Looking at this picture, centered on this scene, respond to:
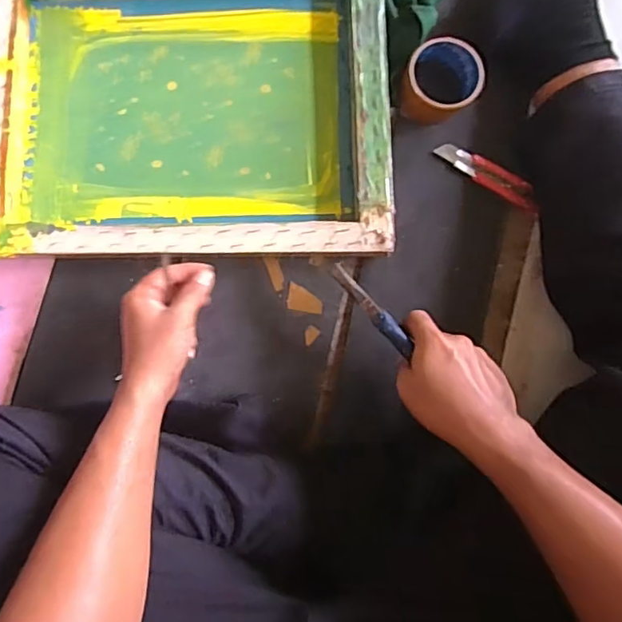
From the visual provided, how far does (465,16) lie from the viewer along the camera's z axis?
62.2 cm

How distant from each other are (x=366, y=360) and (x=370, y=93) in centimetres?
29.9

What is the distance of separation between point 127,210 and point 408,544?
465mm

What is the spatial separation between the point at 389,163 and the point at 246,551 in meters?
0.420

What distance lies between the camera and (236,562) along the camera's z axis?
20.09 inches

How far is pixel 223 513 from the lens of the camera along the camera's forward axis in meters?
0.525

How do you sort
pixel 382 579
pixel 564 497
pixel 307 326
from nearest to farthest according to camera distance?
pixel 564 497 → pixel 382 579 → pixel 307 326

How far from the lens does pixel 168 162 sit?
62.0 centimetres

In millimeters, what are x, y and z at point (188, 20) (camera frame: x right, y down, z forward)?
(-153, -363, 627)

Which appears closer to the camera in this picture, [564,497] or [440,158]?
[564,497]

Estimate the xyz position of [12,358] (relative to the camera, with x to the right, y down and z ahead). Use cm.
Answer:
(-34.4, 5.5, 58.6)

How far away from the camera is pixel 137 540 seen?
424mm

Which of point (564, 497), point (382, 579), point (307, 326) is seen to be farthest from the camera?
point (307, 326)

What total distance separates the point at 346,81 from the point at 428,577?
1.759 ft

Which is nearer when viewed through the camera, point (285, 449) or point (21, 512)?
point (21, 512)

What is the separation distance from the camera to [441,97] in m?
0.619

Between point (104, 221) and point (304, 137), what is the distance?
0.258m

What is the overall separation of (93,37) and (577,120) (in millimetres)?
564

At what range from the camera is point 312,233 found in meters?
0.597

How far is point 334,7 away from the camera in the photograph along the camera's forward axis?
639 millimetres

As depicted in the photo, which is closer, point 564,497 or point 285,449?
point 564,497

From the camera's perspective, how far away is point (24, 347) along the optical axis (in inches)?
23.26

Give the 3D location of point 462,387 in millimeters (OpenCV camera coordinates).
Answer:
(123, 61, 496)
